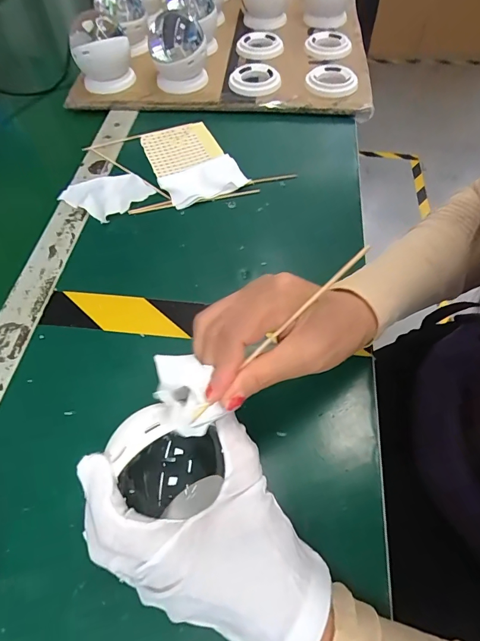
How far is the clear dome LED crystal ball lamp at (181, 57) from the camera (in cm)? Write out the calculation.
Edges: (177, 10), (177, 95)
Real span ≈ 11.2 cm
Span in the image = 95 - 10 = 85 px
Focal length ≈ 390 px
Distance = focal length × real span / span in the image = 390 × 11.2 / 85 = 51.4 cm
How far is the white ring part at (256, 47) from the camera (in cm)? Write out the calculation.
Edges: (235, 46), (283, 46)
Real span ≈ 7.4 cm
Span in the image = 283 - 235 = 48 px
Distance = focal length × real span / span in the image = 390 × 7.4 / 48 = 60.1 cm
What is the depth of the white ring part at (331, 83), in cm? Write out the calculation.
Edges: (305, 81), (358, 81)
Real span ≈ 7.2 cm
Span in the image = 358 - 305 = 53 px
Distance = focal length × real span / span in the image = 390 × 7.2 / 53 = 53.0 cm
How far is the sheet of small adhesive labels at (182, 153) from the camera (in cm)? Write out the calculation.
Edges: (147, 159), (213, 137)
Real span ≈ 8.9 cm
Span in the image = √((213 - 147)² + (159 - 137)²) = 70 px
Distance = focal length × real span / span in the image = 390 × 8.9 / 70 = 49.6 cm
